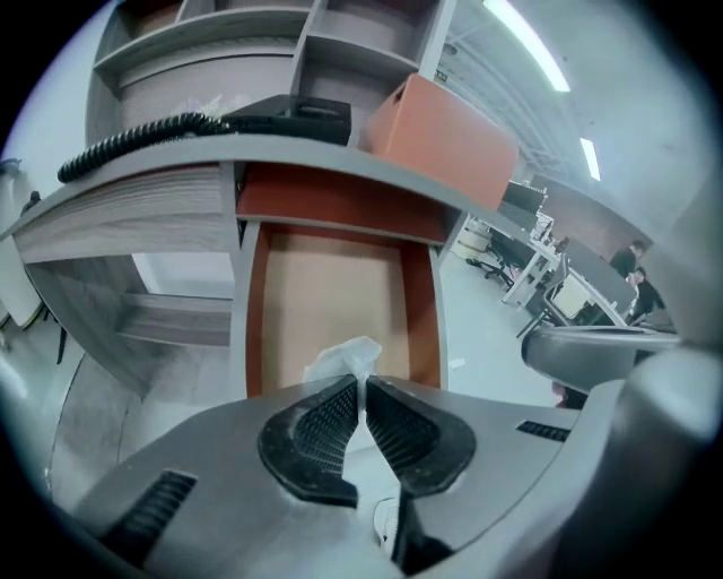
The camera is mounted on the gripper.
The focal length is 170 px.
1. Give me the depth of point (487,368). Report lengths in centimeters. Round it. Digits only.
101
2. Between the table seen at (340,157) and point (395,196), how much farther out is the latter in centimeters? Round it. Digits only.
8
3. Is the drawer seen at (340,307) less than 8cm from the camera? Reply YES or NO.
NO
4. Figure out whether point (293,347) or point (314,196) is nearer the camera.
point (314,196)
5. Distance of the table seen at (340,157) relative to the drawer seen at (340,307) in centimeters? Round it. Digits only.
14
6. Guess how far point (334,162) is from the lens. Report lengths in centimeters. Round it. Digits only.
7
7. Find how much deeper point (467,230) is than point (407,152) in this image. Report lengths in centimeters. Round it. Digits only.
213
8. Give the 3D distance separating point (407,152) and point (293,347). Report lengths in centimeters. Round it. Digits only.
20
